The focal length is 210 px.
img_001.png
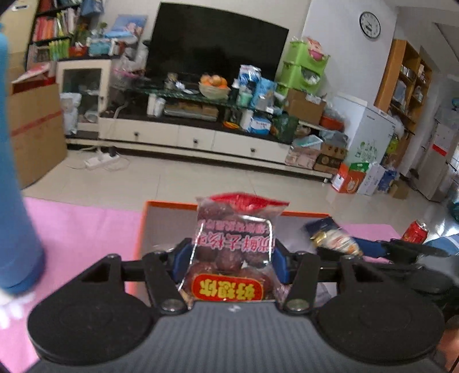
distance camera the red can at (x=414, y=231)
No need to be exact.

0.4 m

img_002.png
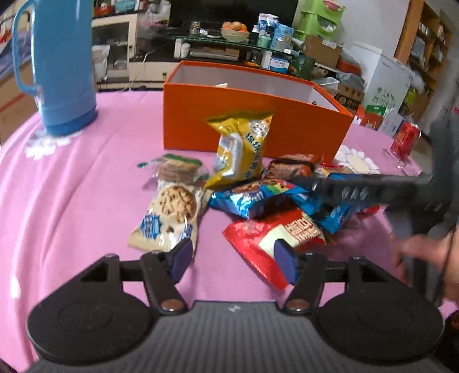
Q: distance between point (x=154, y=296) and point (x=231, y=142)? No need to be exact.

0.2 m

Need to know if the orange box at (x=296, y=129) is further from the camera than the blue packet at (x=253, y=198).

Yes

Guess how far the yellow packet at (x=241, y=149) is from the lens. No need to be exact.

0.2 m

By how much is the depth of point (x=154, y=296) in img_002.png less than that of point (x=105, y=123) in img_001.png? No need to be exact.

1.1 m

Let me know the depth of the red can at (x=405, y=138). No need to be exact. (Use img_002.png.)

0.5 m

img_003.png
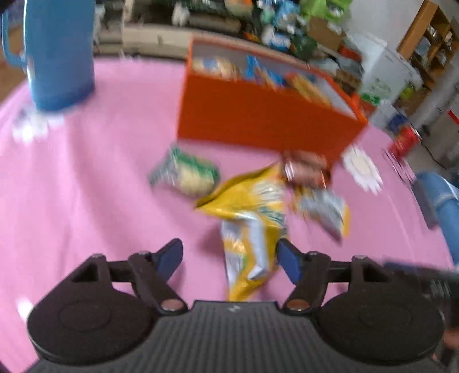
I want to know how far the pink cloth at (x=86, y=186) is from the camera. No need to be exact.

0.2 m

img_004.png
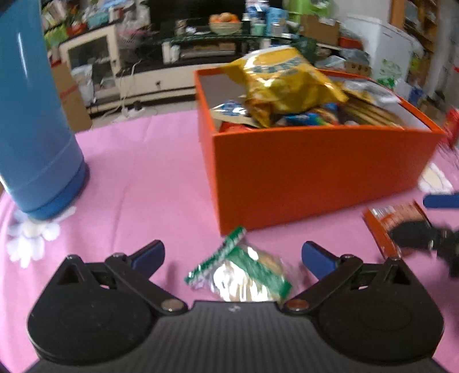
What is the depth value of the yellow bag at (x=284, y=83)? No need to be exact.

0.2 m

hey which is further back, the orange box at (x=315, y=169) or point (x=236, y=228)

Point (x=236, y=228)

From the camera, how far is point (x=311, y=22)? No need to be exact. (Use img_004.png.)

1.2 m

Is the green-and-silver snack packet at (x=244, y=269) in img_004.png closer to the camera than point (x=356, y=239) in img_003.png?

Yes

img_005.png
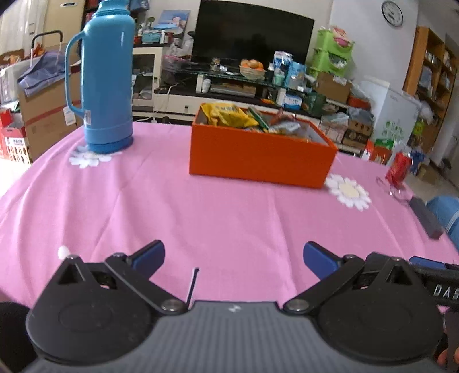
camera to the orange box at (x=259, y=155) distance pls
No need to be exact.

0.4 m

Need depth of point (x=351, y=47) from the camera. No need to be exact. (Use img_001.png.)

1.7 m

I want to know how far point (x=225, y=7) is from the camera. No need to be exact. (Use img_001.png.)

1.4 m

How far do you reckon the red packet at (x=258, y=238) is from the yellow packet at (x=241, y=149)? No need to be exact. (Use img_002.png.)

0.1 m

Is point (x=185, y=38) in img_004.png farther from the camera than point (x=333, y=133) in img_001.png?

No

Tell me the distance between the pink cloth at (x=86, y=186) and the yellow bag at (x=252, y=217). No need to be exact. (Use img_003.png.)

0.2 m

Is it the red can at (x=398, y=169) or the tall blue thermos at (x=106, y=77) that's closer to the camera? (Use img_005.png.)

The tall blue thermos

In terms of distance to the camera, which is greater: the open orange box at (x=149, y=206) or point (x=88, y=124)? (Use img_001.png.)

Point (x=88, y=124)

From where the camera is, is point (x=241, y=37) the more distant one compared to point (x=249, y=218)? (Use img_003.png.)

Yes

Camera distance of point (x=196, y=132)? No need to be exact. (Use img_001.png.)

1.4 m

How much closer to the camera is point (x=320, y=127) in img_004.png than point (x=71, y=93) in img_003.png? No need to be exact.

0.1 m

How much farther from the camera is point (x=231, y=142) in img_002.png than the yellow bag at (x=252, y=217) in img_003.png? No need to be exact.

0.1 m

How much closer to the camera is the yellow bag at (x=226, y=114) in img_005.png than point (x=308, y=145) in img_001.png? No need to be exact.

1.1 m

